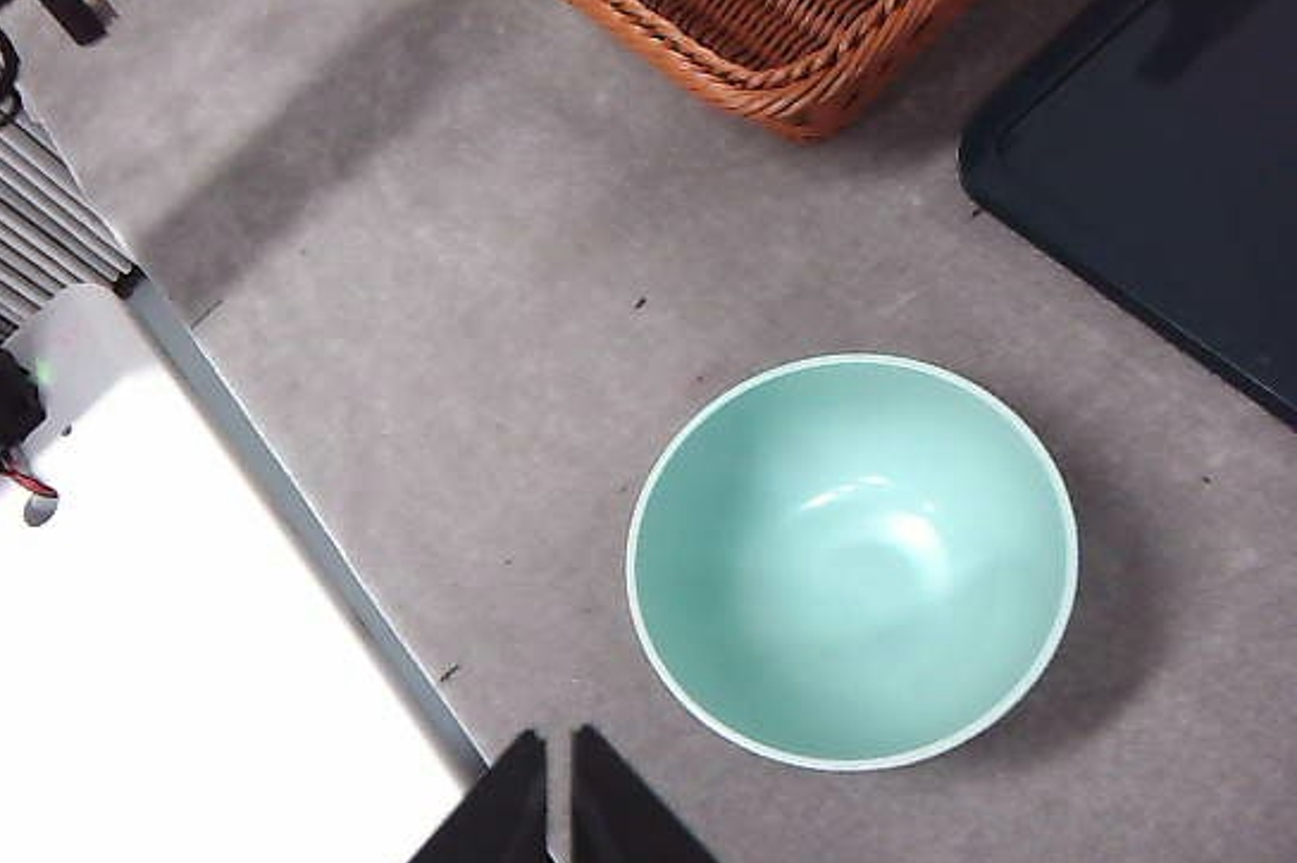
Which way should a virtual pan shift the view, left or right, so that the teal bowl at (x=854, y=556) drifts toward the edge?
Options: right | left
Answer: left
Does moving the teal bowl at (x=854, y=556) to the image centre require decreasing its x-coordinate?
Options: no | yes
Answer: yes
